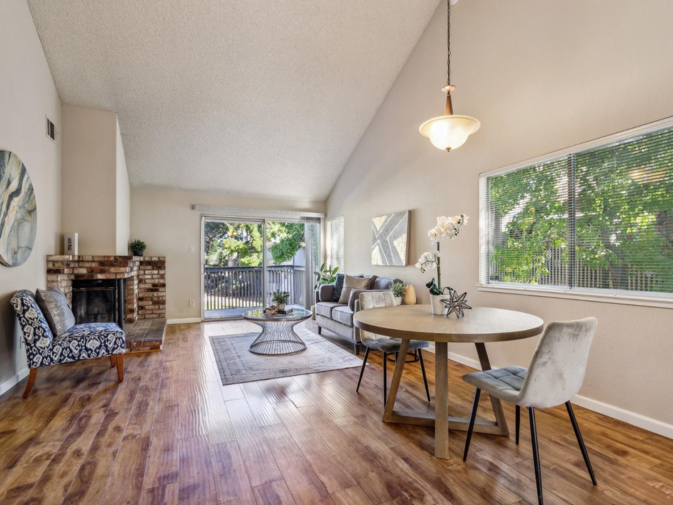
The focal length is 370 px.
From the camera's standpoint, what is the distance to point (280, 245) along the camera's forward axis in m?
7.36

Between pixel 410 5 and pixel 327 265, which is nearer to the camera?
pixel 410 5

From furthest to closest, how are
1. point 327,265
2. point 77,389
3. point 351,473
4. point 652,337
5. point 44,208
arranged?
point 327,265, point 44,208, point 77,389, point 652,337, point 351,473

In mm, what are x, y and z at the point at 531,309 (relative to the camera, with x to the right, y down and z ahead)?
(1671, 490, 3135)

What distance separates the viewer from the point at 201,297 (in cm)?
663

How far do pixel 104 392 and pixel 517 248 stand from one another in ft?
12.3

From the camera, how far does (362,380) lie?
337 centimetres

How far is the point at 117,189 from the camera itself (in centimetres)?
472

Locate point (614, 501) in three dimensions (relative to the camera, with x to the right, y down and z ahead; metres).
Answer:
(1.28, 1.14, 1.67)

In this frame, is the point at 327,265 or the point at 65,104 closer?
the point at 65,104

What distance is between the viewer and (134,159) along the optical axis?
567cm

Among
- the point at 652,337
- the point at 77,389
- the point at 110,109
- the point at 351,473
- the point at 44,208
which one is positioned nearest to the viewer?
the point at 351,473

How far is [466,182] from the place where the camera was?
3793 mm

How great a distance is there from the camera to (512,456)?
6.75 ft

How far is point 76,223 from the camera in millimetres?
4572

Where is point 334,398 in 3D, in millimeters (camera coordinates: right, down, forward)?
(-10, 1164, 2964)

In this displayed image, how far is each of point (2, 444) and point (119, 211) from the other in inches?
127

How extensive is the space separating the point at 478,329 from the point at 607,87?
2011 millimetres

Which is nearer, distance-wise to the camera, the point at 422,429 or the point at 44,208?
the point at 422,429

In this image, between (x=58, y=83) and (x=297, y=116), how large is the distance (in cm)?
277

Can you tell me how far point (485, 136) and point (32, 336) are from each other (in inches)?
168

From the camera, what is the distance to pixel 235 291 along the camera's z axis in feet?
23.2

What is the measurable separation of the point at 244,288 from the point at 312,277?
1.32m
